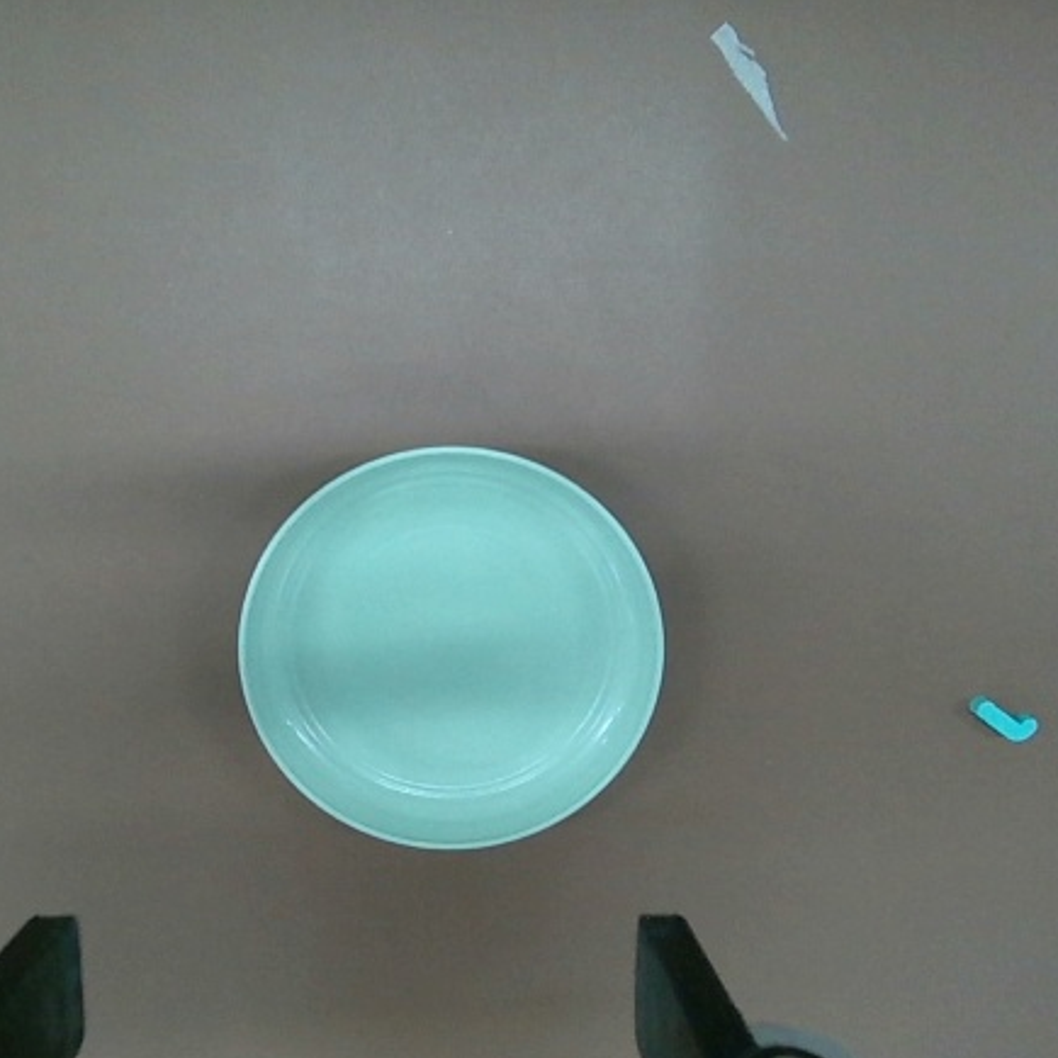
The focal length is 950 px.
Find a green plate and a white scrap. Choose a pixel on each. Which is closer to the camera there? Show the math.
Green plate: at (453, 618), depth ≈ 45.7 cm
White scrap: at (745, 69), depth ≈ 39.9 cm
Compare the depths: 39.9 < 45.7
Closer: white scrap
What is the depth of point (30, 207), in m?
0.416
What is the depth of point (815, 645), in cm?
46.3
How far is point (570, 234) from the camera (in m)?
0.417
